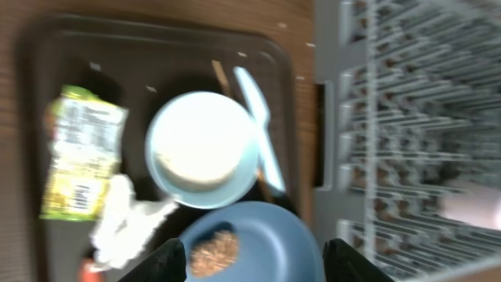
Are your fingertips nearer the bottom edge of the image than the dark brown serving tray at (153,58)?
yes

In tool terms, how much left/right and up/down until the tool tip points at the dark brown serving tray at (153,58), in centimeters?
11.4 cm to the left / 2.9 cm up

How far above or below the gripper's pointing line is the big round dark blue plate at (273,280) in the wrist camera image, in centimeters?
24.4 cm down

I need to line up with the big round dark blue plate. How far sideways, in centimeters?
2.2 cm to the right

